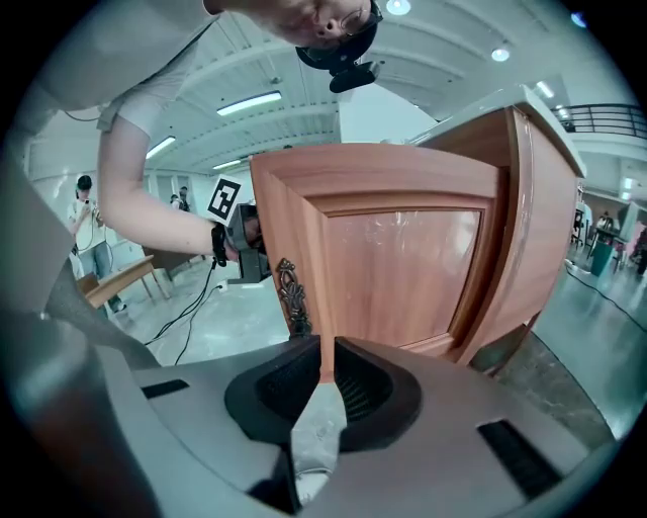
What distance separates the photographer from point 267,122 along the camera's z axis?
9.504 feet

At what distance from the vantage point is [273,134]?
3557 millimetres

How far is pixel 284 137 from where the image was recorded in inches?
152.30

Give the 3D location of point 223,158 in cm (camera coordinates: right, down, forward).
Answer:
(-361.5, -357.3, 412.8)

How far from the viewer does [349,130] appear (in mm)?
3058

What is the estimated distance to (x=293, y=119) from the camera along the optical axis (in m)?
3.021

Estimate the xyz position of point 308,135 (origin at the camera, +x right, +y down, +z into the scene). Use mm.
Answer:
(-587, -3989, 4023)

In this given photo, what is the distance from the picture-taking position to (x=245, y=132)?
3.027 m

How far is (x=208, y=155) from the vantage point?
3552 millimetres

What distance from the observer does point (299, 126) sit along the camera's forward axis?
3441mm

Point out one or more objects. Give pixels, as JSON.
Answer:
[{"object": "ornate handle", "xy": [292, 296]}]
